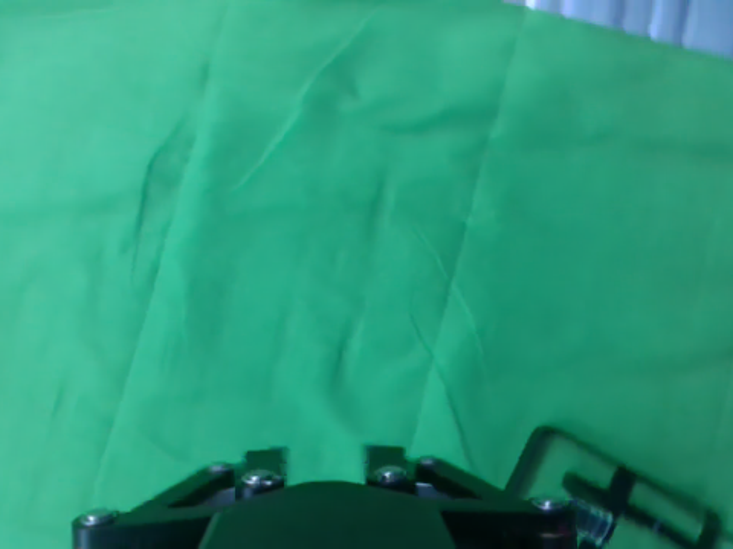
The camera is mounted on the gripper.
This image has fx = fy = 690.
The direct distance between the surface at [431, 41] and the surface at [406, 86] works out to 32 mm.
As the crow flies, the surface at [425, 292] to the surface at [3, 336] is 261 mm.
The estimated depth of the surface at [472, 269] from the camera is 435 mm.
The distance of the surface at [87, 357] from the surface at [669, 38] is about 416 mm.
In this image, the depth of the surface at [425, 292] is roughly 433 mm.
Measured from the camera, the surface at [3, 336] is 417 mm away.
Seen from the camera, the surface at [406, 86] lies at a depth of 433 mm.
